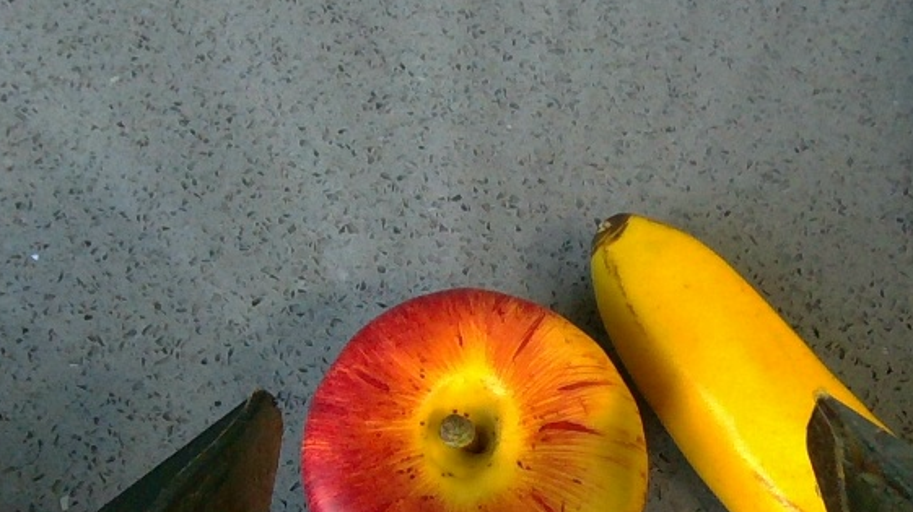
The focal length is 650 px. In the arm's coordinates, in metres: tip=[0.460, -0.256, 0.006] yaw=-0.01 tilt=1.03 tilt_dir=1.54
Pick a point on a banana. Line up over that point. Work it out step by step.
Banana: pixel (725, 402)
Spot straight below the gripper: (521, 448)
Error right in the image ≈ 0.049 m
Error up in the image ≈ 0.017 m
Image right, in the arm's axes = (cos(yaw), sin(yaw)) = (cos(-0.01), sin(-0.01)) = (1.000, -0.010)
Image up, in the arm's axes = (-sin(yaw), cos(yaw)) = (0.010, 1.000)
Move = error right × image right + error up × image up = 0.049 × (1.000, -0.010) + 0.017 × (0.010, 1.000) = (0.049, 0.017) m
Target = tip + move = (0.460, -0.256) + (0.049, 0.017) = (0.509, -0.239) m
Length of the move = √(0.049² + 0.017²) = 0.052 m
Already lined up (within 0.02 m)? 0.052 ≥ 0.02, so no
